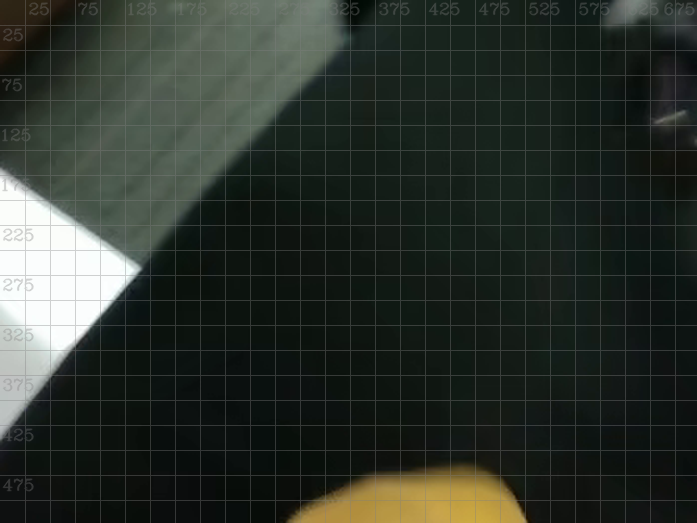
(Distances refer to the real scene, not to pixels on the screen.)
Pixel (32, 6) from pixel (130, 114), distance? 6.1 inches
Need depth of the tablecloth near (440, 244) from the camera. 20.6 inches
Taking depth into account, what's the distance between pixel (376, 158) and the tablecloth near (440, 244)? 1.9 inches
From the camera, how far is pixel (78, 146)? 51.1 inches
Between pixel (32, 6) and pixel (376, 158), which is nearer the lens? pixel (376, 158)
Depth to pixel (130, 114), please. 52.1 inches
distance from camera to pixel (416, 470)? 19.1 inches
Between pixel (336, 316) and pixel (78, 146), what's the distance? 33.7 inches
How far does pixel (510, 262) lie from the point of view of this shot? 20.7 inches
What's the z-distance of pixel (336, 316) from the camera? 19.8 inches
